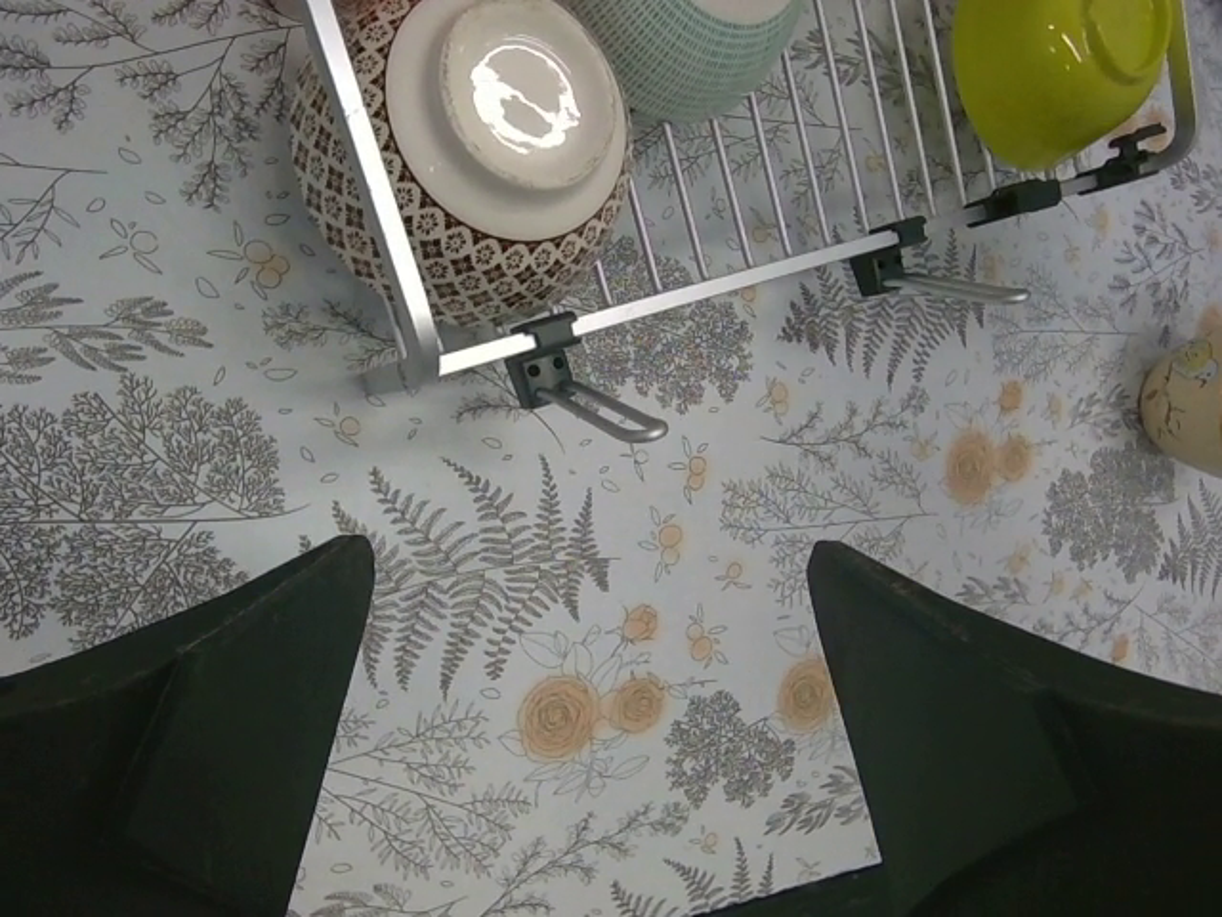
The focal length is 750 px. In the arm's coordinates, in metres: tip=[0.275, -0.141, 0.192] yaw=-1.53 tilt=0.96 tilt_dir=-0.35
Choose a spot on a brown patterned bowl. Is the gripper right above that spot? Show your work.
Brown patterned bowl: at (499, 123)
Spot straight below the gripper: (392, 503)
Error right in the image ≈ 0.004 m
Error up in the image ≈ 0.111 m
Image right, in the arm's axes = (cos(yaw), sin(yaw)) = (cos(-1.53), sin(-1.53)) = (0.041, -0.999)
Image up, in the arm's axes = (-sin(yaw), cos(yaw)) = (0.999, 0.041)
Move = error right × image right + error up × image up = 0.004 × (0.041, -0.999) + 0.111 × (0.999, 0.041) = (0.111, 0.001) m
Target = tip + move = (0.275, -0.141) + (0.111, 0.001) = (0.386, -0.140) m
Length of the move = √(0.111² + 0.001²) = 0.111 m
Lined up (within 0.02 m)? 0.111 ≥ 0.02, so no
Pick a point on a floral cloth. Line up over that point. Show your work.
Floral cloth: at (592, 726)
Spot straight below the gripper: (392, 503)
Error right in the image ≈ 0.092 m
Error up in the image ≈ -0.107 m
Image right, in the arm's axes = (cos(yaw), sin(yaw)) = (cos(-1.53), sin(-1.53)) = (0.041, -0.999)
Image up, in the arm's axes = (-sin(yaw), cos(yaw)) = (0.999, 0.041)
Move = error right × image right + error up × image up = 0.092 × (0.041, -0.999) + (-0.107) × (0.999, 0.041) = (-0.103, -0.096) m
Target = tip + move = (0.275, -0.141) + (-0.103, -0.096) = (0.172, -0.237) m
Length of the move = √((-0.103)² + (-0.096)²) = 0.141 m
Lined up already (within 0.02 m)? 0.141 ≥ 0.02, so no
